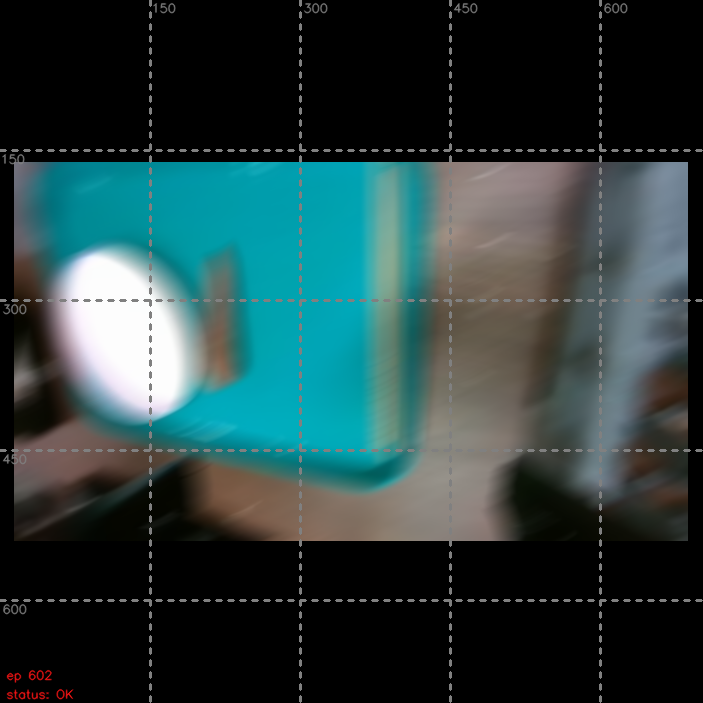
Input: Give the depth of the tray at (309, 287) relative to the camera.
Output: 30.0 centimeters
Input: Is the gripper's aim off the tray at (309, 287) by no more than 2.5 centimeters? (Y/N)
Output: N
